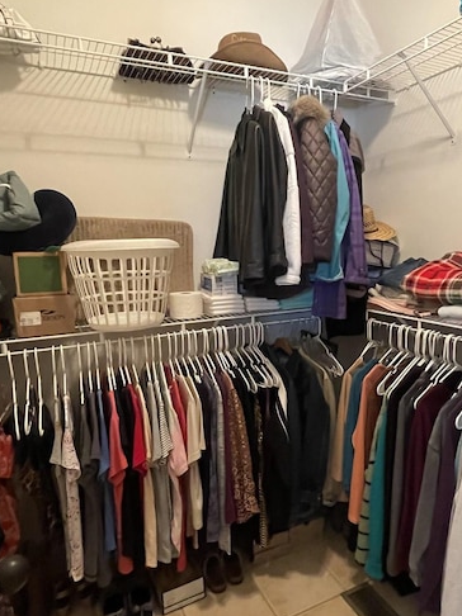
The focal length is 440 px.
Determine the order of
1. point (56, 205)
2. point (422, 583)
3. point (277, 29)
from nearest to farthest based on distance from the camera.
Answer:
1. point (422, 583)
2. point (56, 205)
3. point (277, 29)

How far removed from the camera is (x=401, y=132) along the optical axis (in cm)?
202

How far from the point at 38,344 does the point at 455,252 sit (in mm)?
1653

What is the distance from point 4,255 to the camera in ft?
5.46

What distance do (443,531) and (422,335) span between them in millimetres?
644

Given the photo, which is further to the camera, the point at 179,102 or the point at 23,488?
the point at 179,102

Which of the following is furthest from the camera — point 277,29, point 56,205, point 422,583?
point 277,29

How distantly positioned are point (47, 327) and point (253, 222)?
79cm

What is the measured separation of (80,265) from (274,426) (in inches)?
35.7

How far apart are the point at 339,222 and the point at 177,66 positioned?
32.8 inches

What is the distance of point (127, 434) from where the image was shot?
1.55 metres

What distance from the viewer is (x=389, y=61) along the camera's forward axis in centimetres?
174

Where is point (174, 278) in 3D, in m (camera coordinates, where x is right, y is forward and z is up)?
(-0.23, 1.94, 0.13)

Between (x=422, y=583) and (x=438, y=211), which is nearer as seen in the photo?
(x=422, y=583)

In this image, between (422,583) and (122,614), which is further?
(122,614)

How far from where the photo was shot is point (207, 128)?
78.8 inches

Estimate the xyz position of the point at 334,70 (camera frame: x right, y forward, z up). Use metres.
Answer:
(0.44, 1.81, 0.99)

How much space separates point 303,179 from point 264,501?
1.25 metres

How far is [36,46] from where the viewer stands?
153 cm

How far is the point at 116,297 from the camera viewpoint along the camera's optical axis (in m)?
1.48

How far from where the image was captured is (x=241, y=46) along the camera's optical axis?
5.58 ft

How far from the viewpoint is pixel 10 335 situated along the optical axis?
1.60 metres

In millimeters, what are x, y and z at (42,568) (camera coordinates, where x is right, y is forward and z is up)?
(-658, 1633, -926)
